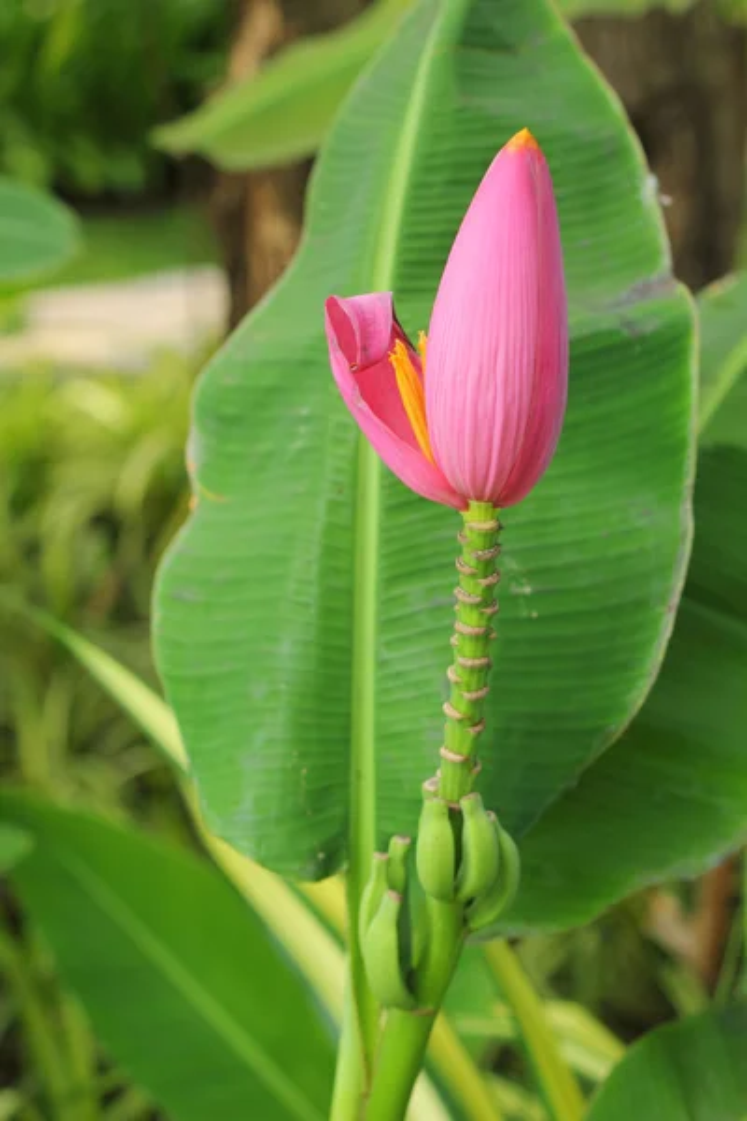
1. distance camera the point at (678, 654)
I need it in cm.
82.0cm
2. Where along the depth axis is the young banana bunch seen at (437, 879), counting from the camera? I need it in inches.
24.5in
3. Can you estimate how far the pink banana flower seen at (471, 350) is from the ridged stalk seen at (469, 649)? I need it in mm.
107mm
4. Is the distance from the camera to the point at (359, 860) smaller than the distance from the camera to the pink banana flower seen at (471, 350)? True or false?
False
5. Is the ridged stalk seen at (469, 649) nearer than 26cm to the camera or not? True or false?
False
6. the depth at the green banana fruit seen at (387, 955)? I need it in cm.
63.8cm
